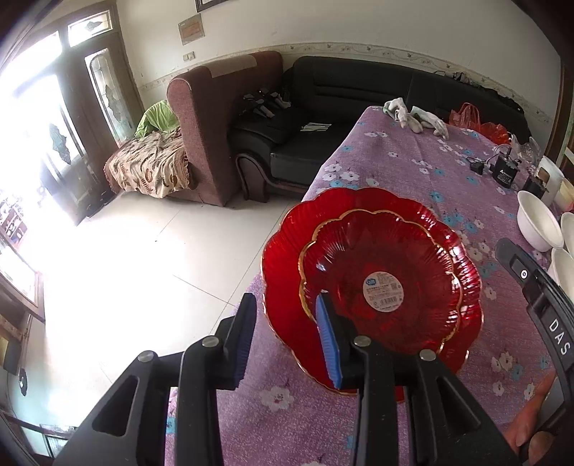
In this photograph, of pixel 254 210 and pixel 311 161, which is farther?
pixel 254 210

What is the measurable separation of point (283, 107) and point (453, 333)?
1.439 meters

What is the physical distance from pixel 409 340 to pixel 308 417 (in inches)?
4.25

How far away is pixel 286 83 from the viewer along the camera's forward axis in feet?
4.276

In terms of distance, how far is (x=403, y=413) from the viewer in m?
0.112

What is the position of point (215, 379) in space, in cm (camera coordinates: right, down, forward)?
(-2.5, 4.8, 6.4)

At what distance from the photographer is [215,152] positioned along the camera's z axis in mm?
1155

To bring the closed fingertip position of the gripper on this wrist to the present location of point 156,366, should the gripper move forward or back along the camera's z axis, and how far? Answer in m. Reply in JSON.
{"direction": "back", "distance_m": 0.068}

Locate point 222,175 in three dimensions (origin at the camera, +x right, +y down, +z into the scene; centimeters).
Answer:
(-40.1, -41.5, 129.6)

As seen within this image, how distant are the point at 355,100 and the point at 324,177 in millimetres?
1238

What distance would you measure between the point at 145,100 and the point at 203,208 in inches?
84.30

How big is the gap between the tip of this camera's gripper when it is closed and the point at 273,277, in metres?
0.036

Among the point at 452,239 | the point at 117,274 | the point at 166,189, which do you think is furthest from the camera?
the point at 166,189

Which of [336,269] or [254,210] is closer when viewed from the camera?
[336,269]

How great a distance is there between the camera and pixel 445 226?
7.58 inches

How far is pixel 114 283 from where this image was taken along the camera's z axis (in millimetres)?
1149

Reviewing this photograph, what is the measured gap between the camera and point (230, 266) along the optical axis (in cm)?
117.5

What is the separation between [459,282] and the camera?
164 mm

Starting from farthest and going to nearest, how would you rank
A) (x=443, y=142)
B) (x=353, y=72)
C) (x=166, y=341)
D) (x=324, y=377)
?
(x=353, y=72), (x=166, y=341), (x=443, y=142), (x=324, y=377)

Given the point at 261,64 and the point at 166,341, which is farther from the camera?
the point at 261,64

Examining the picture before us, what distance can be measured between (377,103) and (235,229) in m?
1.228

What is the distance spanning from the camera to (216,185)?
4.273 ft

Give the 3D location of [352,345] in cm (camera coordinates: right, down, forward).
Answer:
(2.5, 3.9, 7.4)

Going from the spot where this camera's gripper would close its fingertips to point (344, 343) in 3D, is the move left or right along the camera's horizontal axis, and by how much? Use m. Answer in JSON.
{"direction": "right", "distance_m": 0.022}

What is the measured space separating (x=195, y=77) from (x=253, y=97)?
386 millimetres

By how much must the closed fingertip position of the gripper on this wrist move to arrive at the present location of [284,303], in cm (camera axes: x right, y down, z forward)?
(-0.1, 1.0, 2.4)

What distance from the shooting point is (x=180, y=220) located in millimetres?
1447
